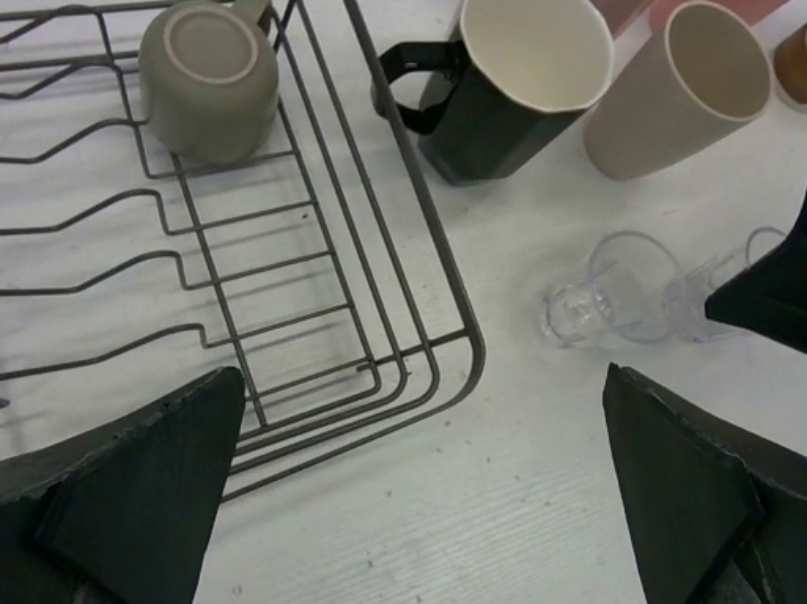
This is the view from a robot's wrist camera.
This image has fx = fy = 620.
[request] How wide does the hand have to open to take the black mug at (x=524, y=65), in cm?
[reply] 7.4 centimetres.
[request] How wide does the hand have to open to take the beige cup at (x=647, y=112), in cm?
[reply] 6.8 centimetres.
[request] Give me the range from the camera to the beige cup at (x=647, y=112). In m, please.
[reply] 0.360 metres.
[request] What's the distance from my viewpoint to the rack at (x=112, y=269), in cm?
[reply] 30.8 centimetres.
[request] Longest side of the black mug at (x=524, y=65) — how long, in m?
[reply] 0.110 metres.
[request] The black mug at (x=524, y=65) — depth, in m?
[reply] 0.313 metres.
